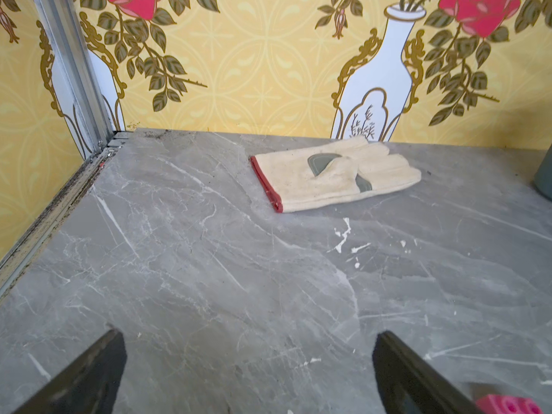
- I want to know how far the point at (x=505, y=27) is from the camera.
- 45.6 centimetres
- farther from camera: the point at (x=104, y=298) than the cream work glove at pixel (x=333, y=176)?
- no
- How far does the point at (x=544, y=413) lie from the point of view of this shot?
- 22.7 centimetres
- What distance separates the point at (x=455, y=317) from the cream work glove at pixel (x=333, y=176)?
- 20.6 centimetres
- In this picture, how far from the camera is the point at (x=455, y=317)?
- 27.6 centimetres
- Estimate the true distance between the point at (x=104, y=298) and the point at (x=12, y=140).
- 25.3 centimetres
